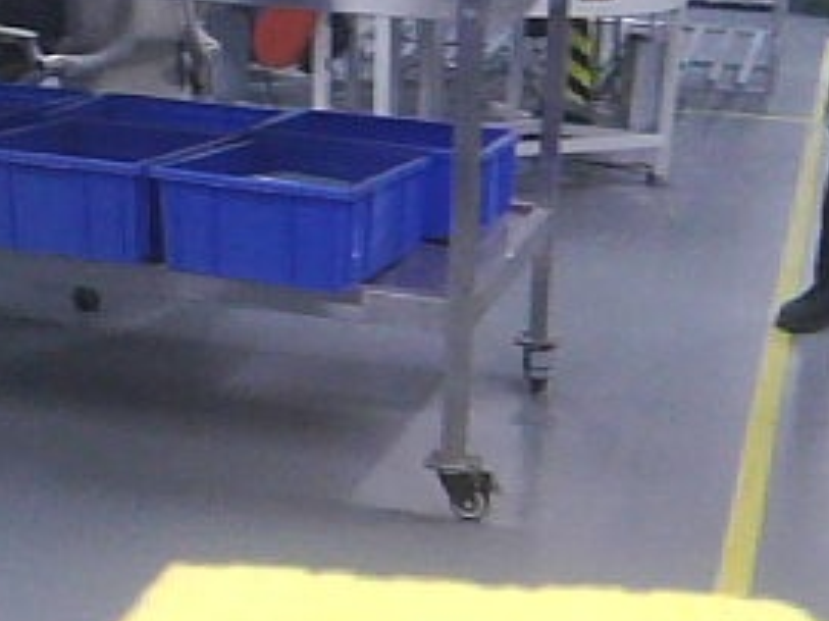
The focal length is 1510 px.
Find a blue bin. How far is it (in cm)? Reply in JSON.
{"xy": [273, 206], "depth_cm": 237.9}
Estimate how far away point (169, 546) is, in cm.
242.3
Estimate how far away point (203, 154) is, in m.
2.589
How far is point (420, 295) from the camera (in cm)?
244.8
